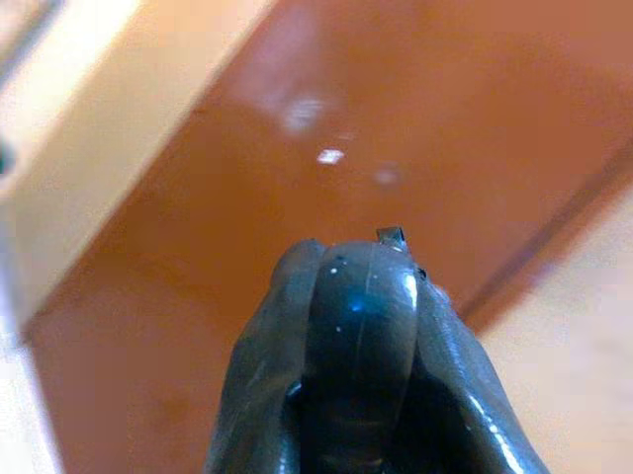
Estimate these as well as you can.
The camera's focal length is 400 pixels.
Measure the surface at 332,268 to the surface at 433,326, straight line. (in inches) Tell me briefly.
Around 0.7 inches, point to point.
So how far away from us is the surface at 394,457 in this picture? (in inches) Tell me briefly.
About 2.4 inches from the camera.
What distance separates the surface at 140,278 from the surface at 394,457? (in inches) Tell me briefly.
Around 41.0 inches.
